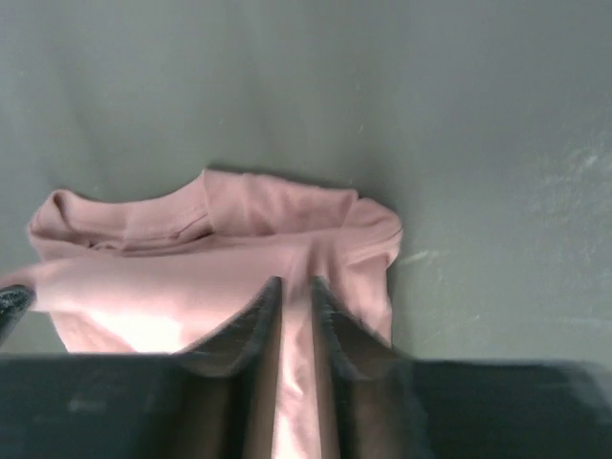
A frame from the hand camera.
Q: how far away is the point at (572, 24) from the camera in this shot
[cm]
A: 14.1
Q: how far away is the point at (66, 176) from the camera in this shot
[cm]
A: 27.4
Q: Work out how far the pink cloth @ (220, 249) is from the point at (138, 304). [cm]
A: 5.2
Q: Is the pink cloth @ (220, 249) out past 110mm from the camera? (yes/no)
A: yes
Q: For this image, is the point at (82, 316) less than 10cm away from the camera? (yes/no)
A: no
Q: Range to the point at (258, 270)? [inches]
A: 7.3
